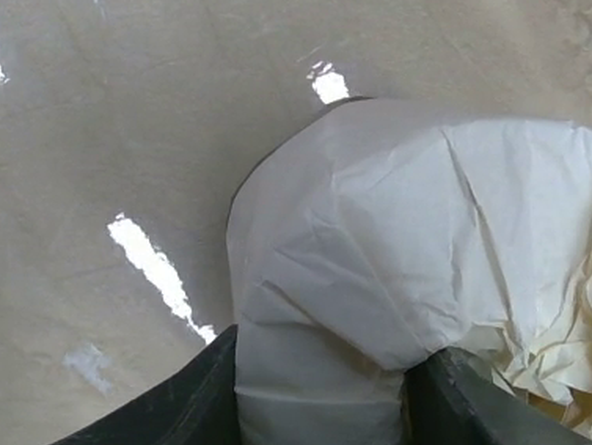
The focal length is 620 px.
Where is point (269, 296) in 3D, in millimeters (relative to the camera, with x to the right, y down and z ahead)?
(-5, 14, 117)

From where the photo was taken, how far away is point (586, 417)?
0.13m

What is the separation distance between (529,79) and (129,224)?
15.6 cm

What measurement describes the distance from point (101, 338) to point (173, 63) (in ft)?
0.34

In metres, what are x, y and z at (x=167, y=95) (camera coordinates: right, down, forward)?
(-0.044, -0.043, 0.218)

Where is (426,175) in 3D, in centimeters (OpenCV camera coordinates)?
(2.4, -0.9, 11.5)

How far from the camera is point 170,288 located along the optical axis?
0.23m

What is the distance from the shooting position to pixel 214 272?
0.23m

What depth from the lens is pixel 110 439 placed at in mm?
81

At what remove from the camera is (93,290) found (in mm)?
226

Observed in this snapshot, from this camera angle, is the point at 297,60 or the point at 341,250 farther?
the point at 297,60

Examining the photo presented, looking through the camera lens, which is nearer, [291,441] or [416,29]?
[291,441]

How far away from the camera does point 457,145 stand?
0.383ft

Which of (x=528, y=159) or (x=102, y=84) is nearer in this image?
(x=528, y=159)

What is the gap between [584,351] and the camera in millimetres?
124

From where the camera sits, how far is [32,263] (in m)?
0.22

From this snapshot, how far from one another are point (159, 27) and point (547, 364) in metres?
0.16

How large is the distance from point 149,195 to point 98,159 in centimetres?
2.1

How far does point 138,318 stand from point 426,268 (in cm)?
14.5

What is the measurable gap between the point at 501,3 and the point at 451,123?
0.423ft

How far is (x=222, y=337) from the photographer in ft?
0.43
